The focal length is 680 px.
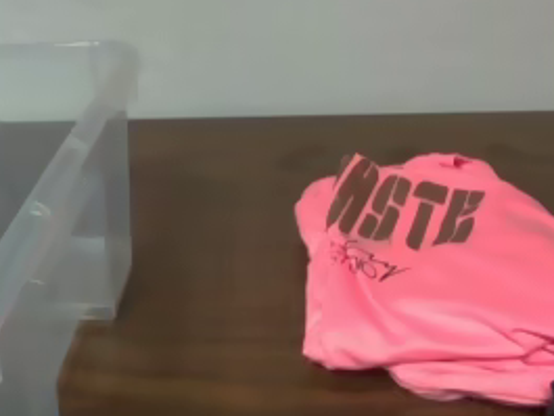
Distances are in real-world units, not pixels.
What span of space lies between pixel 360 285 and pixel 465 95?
12.34 inches

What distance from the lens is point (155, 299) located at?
15.38 inches

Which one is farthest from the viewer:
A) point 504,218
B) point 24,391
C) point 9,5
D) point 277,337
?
point 9,5

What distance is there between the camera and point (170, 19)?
578mm

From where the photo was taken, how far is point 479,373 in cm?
32.5

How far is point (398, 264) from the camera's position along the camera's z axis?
37.6 cm

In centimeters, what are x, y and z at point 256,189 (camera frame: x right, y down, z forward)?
(-1.7, -1.4, 50.4)

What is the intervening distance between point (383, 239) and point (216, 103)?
0.272m

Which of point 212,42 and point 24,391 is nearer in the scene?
point 24,391

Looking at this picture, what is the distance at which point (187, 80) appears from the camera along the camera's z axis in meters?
0.606

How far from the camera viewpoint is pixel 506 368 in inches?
12.73

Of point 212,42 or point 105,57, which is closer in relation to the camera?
point 105,57

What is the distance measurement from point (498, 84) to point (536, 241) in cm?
27.2

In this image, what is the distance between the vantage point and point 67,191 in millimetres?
236

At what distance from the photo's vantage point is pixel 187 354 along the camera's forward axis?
1.157 ft

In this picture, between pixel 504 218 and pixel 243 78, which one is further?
pixel 243 78

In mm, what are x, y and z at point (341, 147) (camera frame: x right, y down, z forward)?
(51, -49, 561)

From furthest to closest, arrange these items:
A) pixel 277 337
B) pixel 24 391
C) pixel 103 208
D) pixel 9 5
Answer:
pixel 9 5, pixel 277 337, pixel 103 208, pixel 24 391

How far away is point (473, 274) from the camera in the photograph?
35.0 cm

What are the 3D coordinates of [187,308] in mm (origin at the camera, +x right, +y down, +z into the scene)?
(-52, 57, 385)

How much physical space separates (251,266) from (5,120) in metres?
0.173

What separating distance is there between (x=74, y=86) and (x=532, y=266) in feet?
0.854

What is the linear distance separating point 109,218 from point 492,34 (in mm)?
386
